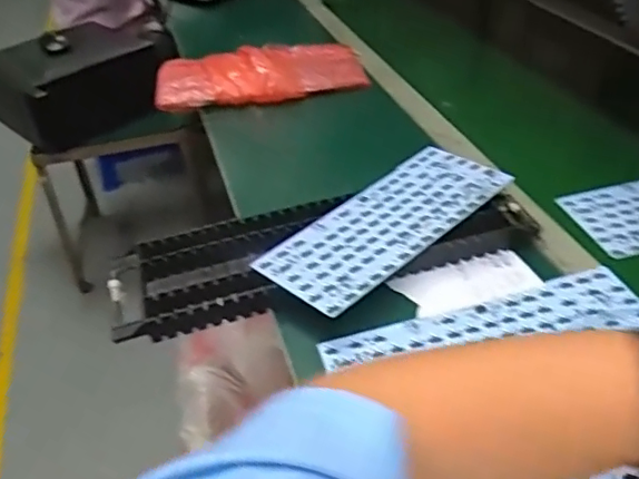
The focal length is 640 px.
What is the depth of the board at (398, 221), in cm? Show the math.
Edges: (288, 292), (484, 165)
Actual span ~ 26.0 cm
Span in pixels = sqrt((484 - 288)**2 + (292 - 165)**2) = 234 px
Distance = focal length * actual span / span in pixels = 640 * 26.0 / 234 = 71.1 cm
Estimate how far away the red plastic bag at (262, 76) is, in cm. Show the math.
Edges: (155, 83), (363, 67)
Actual span ~ 35.0 cm
Span in pixels = sqrt((363 - 155)**2 + (83 - 67)**2) = 209 px
Distance = focal length * actual span / span in pixels = 640 * 35.0 / 209 = 107.2 cm
